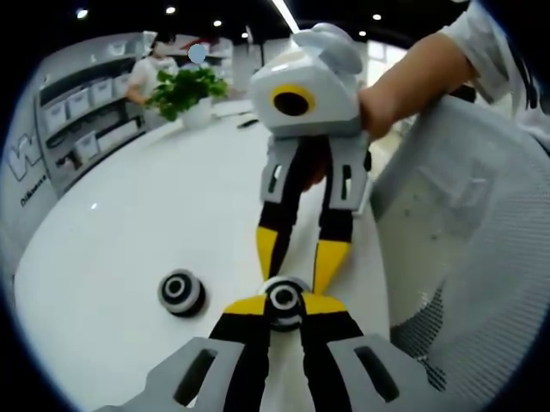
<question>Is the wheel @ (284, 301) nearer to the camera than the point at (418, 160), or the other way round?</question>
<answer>the wheel @ (284, 301)</answer>
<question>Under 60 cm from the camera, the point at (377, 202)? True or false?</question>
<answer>true</answer>
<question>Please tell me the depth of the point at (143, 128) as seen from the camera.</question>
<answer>approx. 174.1 cm</answer>
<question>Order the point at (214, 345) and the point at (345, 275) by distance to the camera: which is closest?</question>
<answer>the point at (214, 345)</answer>
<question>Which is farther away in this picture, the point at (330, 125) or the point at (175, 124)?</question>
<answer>the point at (175, 124)</answer>
